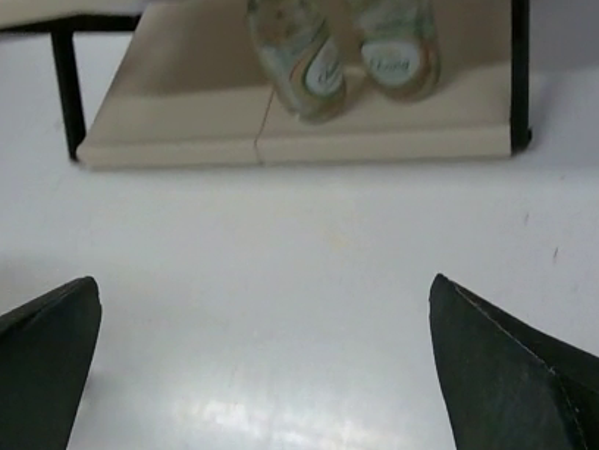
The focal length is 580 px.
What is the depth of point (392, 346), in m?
0.431
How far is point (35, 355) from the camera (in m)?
0.113
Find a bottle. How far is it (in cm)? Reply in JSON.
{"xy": [294, 43], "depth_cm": 46.3}
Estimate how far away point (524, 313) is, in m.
0.408
